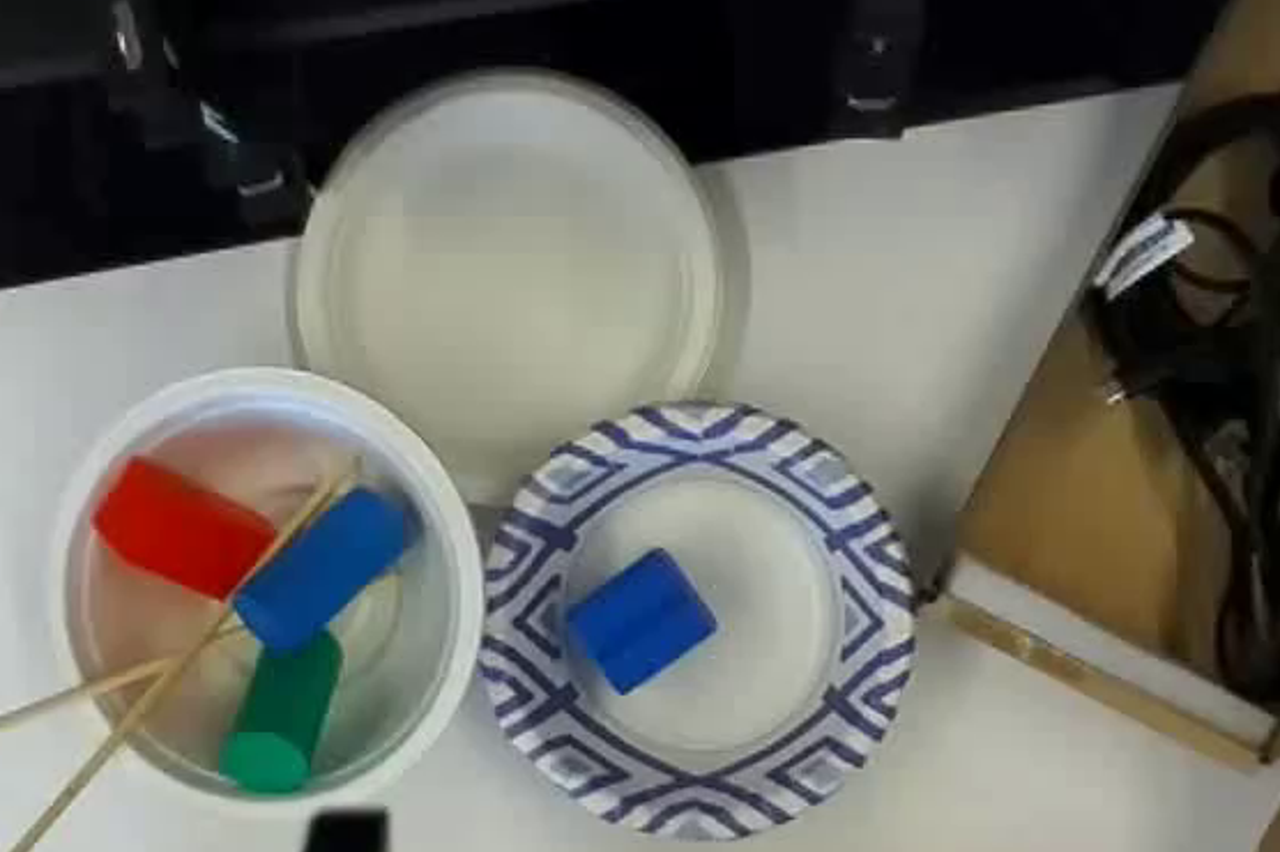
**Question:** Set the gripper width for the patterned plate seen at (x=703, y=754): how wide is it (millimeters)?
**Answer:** Roughly 152 mm

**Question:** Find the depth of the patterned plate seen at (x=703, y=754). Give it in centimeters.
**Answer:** Roughly 62 cm

